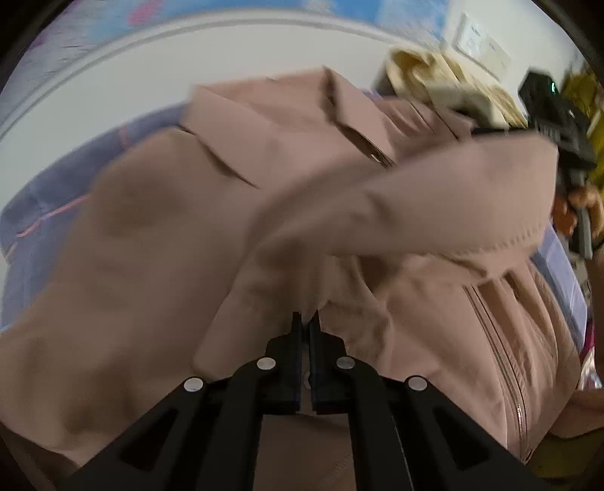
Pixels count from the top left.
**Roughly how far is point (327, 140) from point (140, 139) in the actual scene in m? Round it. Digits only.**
0.21

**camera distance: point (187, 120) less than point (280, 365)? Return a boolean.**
False

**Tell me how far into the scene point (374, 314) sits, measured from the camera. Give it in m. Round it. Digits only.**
0.14

